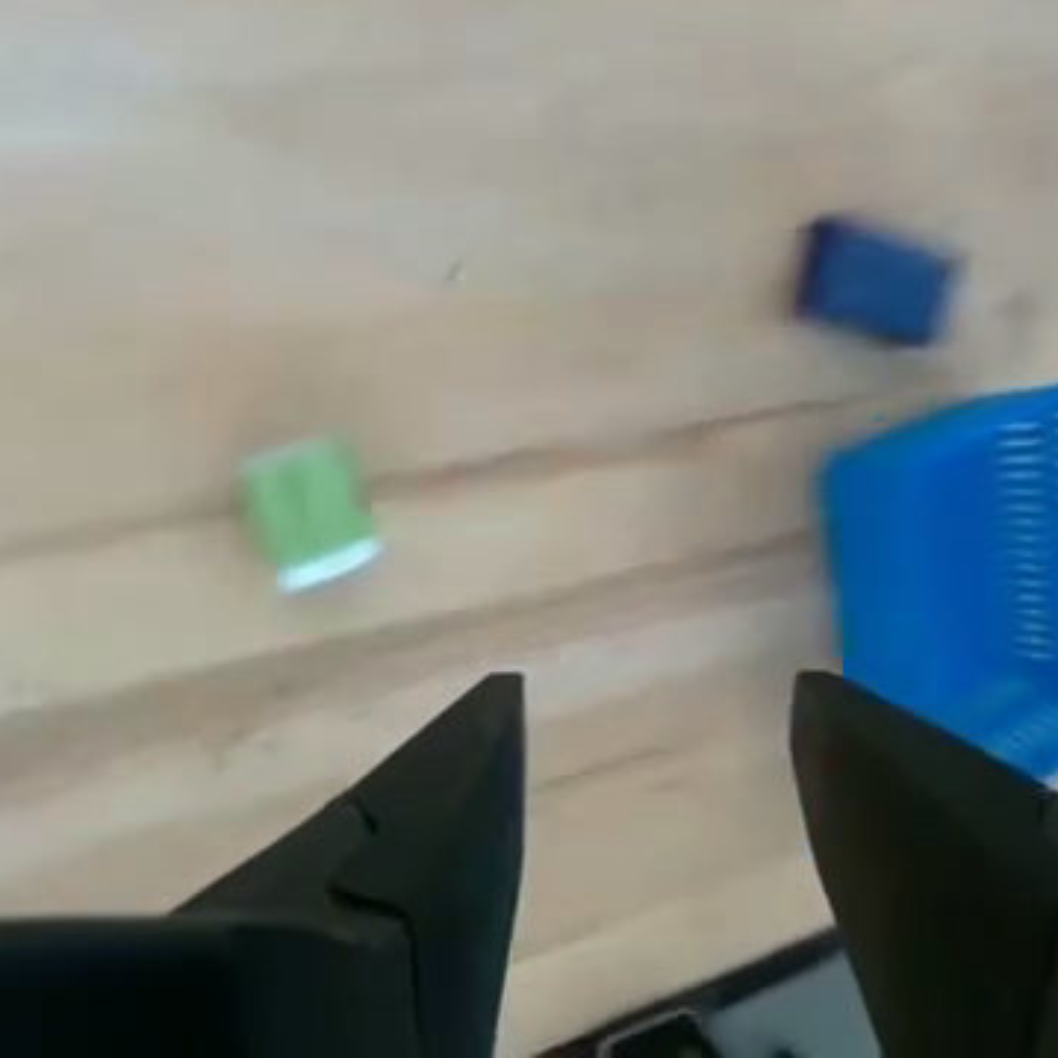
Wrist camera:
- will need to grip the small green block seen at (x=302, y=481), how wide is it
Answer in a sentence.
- The span of the small green block seen at (x=302, y=481) from edge to edge is 3.1cm.
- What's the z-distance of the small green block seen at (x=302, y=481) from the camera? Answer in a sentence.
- From the lens, the small green block seen at (x=302, y=481) is about 26.0cm away.
